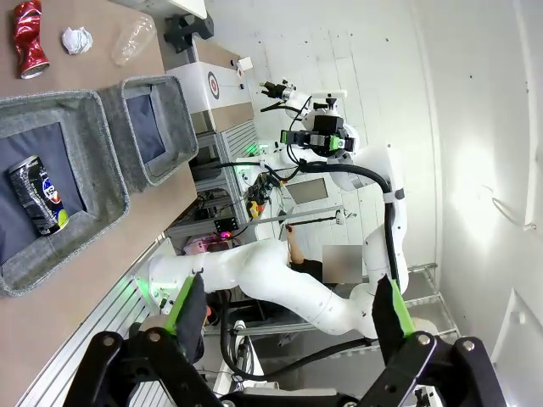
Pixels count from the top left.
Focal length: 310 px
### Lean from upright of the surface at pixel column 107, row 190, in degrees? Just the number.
1

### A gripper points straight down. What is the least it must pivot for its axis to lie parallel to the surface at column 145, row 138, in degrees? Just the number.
89

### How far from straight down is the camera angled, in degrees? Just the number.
79

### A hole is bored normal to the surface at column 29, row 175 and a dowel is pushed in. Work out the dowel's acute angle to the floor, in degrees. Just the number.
85

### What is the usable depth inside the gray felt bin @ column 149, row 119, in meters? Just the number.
0.08

